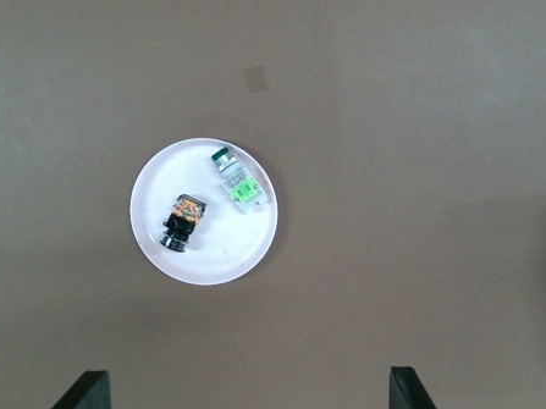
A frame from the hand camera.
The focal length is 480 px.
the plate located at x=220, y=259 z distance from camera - 0.61 metres.
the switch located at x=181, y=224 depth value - 0.58 metres.
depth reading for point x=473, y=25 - 0.56 metres.
